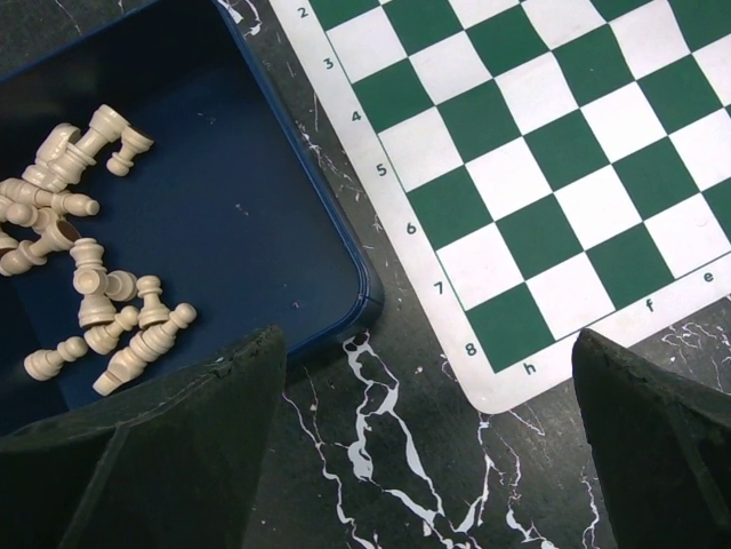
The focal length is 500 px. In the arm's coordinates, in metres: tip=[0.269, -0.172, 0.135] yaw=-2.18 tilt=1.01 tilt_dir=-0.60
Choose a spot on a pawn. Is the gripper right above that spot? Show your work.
Pawn: at (46, 360)
Going straight down, the gripper lands at: (433, 342)
Offset right in the picture ≈ -0.204 m
Offset up in the picture ≈ -0.010 m
Picture right, in the arm's axes = (cos(yaw), sin(yaw)) = (cos(-2.18), sin(-2.18)) = (-0.572, -0.820)
Picture up, in the arm's axes = (-sin(yaw), cos(yaw)) = (0.820, -0.572)
Move = offset right × picture right + offset up × picture up = -0.204 × (-0.572, -0.820) + (-0.010) × (0.820, -0.572) = (0.108, 0.173) m
Goal = tip + move = (0.269, -0.172) + (0.108, 0.173) = (0.377, 0.001) m
Distance to move = √(0.108² + 0.173²) = 0.204 m
Lined up (within 0.02 m)? 0.204 ≥ 0.02, so no
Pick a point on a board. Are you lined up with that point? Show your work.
Board: at (613, 151)
Going straight down, the gripper lands at: (433, 342)
Offset right in the picture ≈ 0.102 m
Offset up in the picture ≈ 0.105 m
Picture right, in the arm's axes = (cos(yaw), sin(yaw)) = (cos(-2.18), sin(-2.18)) = (-0.572, -0.820)
Picture up, in the arm's axes = (-sin(yaw), cos(yaw)) = (0.820, -0.572)
Move = offset right × picture right + offset up × picture up = 0.102 × (-0.572, -0.820) + 0.105 × (0.820, -0.572) = (0.028, -0.144) m
Goal = tip + move = (0.269, -0.172) + (0.028, -0.144) = (0.297, -0.316) m
Distance to move = √(0.028² + (-0.144)²) = 0.147 m
Lined up (within 0.02 m)? 0.147 ≥ 0.02, so no
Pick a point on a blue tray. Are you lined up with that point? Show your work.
Blue tray: at (221, 220)
Going straight down, the gripper lands at: (433, 342)
Offset right in the picture ≈ -0.120 m
Offset up in the picture ≈ 0.067 m
Picture right, in the arm's axes = (cos(yaw), sin(yaw)) = (cos(-2.18), sin(-2.18)) = (-0.572, -0.820)
Picture up, in the arm's axes = (-sin(yaw), cos(yaw)) = (0.820, -0.572)
Move = offset right × picture right + offset up × picture up = -0.120 × (-0.572, -0.820) + 0.067 × (0.820, -0.572) = (0.124, 0.060) m
Goal = tip + move = (0.269, -0.172) + (0.124, 0.060) = (0.393, -0.112) m
Distance to move = √(0.124² + 0.060²) = 0.138 m
Lined up (within 0.02 m)? 0.138 ≥ 0.02, so no
